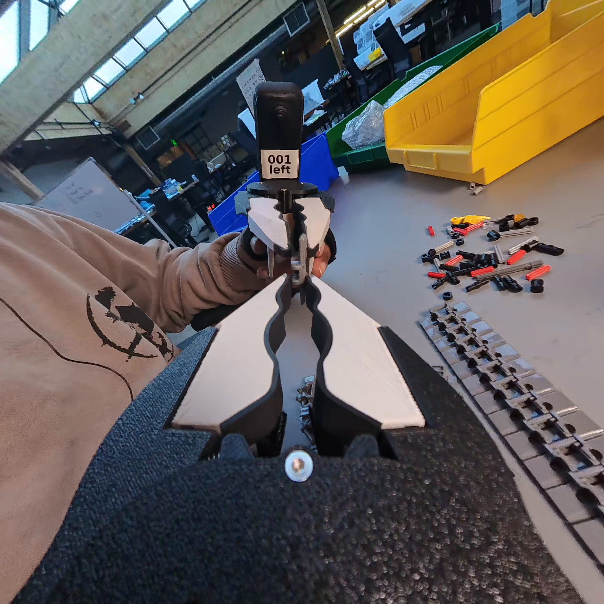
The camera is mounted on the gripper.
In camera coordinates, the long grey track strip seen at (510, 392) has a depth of 0.15 meters.
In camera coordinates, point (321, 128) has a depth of 2.37 meters.
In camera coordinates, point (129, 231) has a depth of 2.77 meters.
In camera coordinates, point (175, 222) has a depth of 3.55 meters.
